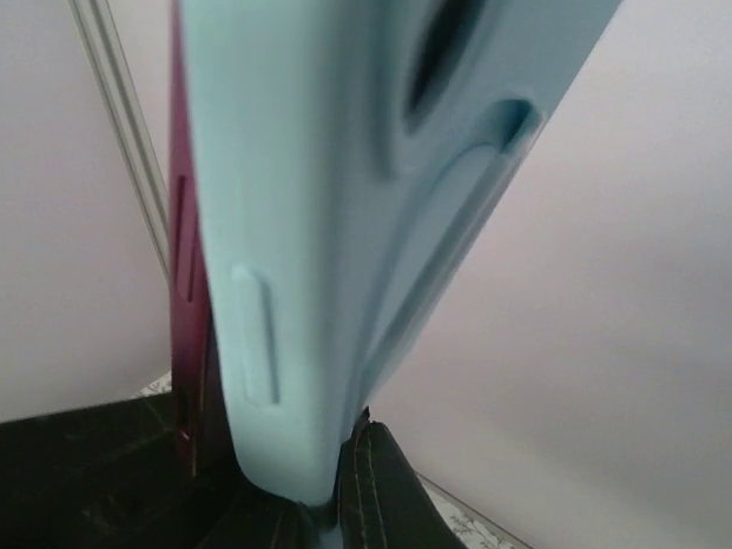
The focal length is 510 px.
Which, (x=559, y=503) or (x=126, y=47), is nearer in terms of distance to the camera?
(x=559, y=503)

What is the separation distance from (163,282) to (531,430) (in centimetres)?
53.1

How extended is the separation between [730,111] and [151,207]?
0.59m

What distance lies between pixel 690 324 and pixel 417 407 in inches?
9.86

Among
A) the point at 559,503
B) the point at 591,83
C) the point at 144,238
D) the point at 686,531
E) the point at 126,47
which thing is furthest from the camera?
the point at 144,238

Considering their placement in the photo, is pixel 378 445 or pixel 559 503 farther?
pixel 559 503

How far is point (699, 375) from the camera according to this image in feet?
0.93

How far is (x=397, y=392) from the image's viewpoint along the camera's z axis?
1.581 ft

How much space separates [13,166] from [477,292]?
50.2 cm

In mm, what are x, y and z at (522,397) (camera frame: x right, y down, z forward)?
(113, 90, 379)

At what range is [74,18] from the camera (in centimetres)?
52.0

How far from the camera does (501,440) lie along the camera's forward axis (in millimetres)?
416

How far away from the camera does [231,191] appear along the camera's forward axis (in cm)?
5.1

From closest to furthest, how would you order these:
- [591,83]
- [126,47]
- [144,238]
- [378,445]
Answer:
[378,445]
[591,83]
[126,47]
[144,238]

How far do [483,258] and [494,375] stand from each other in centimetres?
9.9

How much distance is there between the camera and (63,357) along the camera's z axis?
61.8cm

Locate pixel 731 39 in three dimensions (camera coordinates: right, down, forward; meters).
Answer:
(0.140, -0.091, 0.208)

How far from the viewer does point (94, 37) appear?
0.53 meters

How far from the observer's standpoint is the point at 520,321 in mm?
344

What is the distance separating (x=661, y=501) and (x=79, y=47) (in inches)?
26.52

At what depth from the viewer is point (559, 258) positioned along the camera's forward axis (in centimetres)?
30.2

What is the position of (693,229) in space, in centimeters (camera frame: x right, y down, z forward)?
(15.2, -2.1, 25.0)
